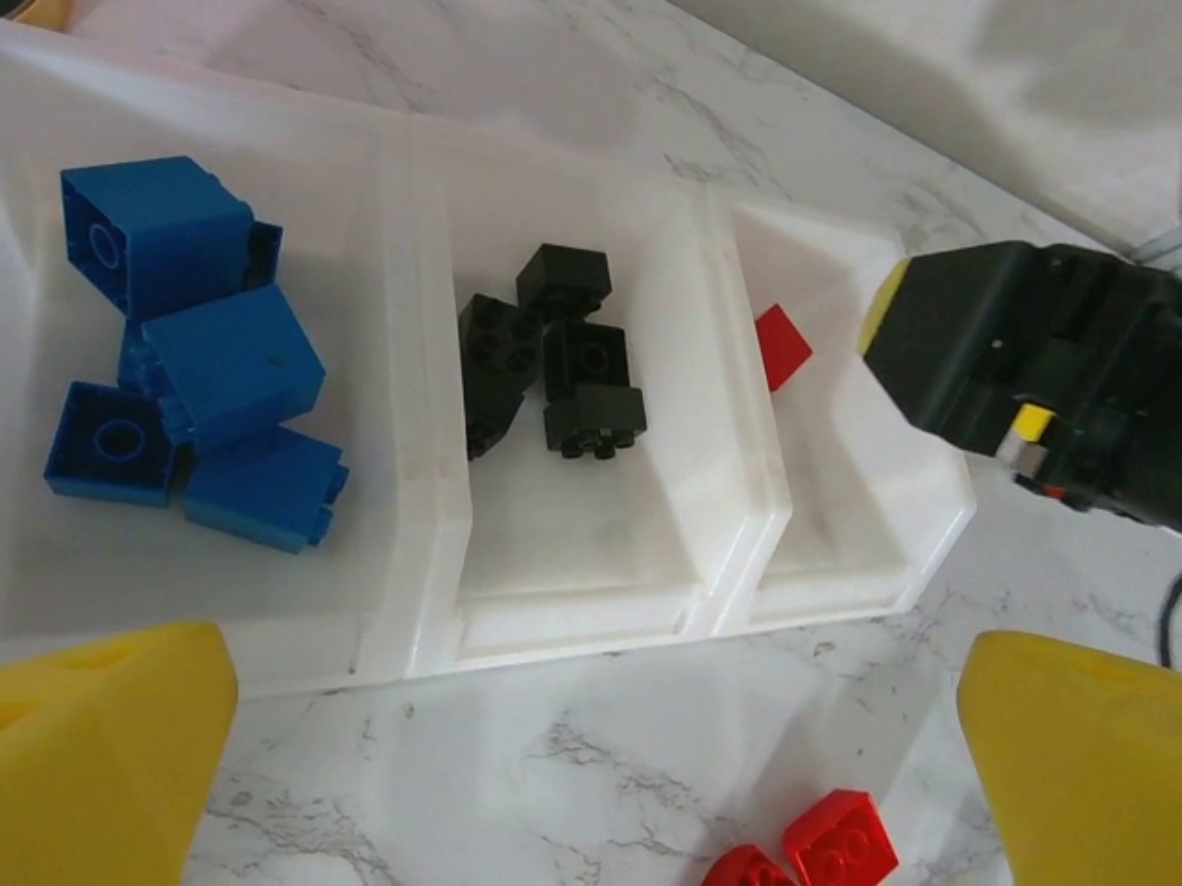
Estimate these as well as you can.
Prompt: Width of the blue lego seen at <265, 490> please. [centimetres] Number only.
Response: 4.0

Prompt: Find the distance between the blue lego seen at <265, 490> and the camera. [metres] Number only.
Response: 0.226

